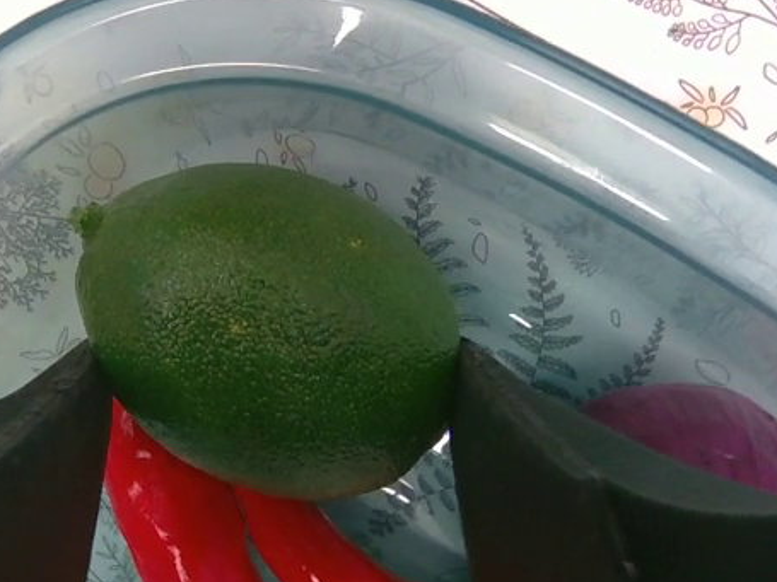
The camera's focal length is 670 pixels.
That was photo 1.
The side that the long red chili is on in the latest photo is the left.
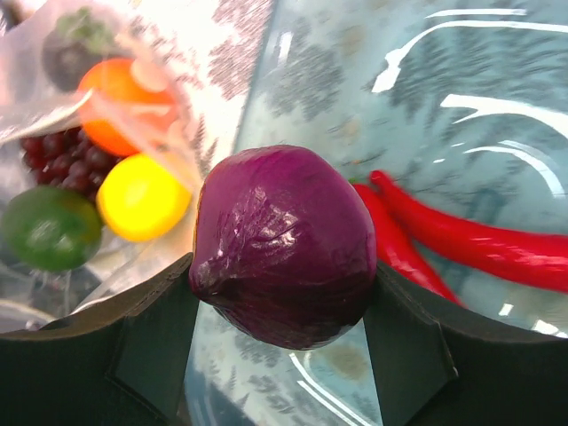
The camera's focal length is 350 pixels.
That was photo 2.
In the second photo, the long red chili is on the right.
